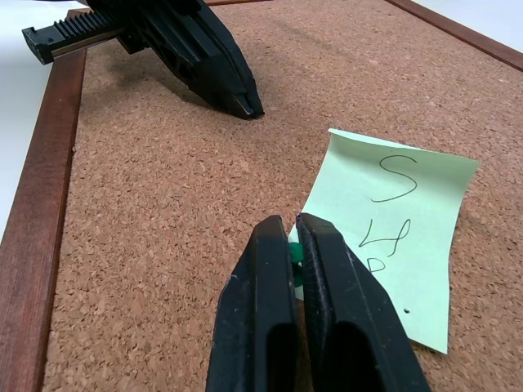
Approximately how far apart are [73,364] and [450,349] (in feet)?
0.325

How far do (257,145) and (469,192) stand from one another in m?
0.088

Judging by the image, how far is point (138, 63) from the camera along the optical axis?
20.0 cm

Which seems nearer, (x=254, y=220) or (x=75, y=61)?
(x=254, y=220)

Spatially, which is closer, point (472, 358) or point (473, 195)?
point (472, 358)

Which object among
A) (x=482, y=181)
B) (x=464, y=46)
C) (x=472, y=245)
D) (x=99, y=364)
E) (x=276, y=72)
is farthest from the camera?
(x=464, y=46)

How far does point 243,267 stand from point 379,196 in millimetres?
69

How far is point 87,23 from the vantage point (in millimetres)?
151

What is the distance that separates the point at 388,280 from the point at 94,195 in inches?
4.27

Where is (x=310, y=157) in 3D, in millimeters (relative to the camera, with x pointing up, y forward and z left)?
(17, 138, -23)

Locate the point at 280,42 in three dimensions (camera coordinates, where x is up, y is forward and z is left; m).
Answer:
(0.109, 0.224, -0.016)

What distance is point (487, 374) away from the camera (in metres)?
0.081

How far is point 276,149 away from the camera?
0.142 m

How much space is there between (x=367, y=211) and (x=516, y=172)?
0.071 metres

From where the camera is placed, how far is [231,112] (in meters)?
0.159

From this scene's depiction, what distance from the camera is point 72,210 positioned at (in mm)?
117

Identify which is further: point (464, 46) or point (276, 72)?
point (464, 46)

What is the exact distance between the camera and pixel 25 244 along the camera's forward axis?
0.104 meters

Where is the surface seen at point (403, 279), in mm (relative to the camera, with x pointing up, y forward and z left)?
(-26, 98, -45)

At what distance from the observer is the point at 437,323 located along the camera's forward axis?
8.9 centimetres

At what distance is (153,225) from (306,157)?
0.069 m

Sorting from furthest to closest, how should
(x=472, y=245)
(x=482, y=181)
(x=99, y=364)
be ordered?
(x=482, y=181) > (x=472, y=245) > (x=99, y=364)

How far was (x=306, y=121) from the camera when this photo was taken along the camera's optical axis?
15.7cm
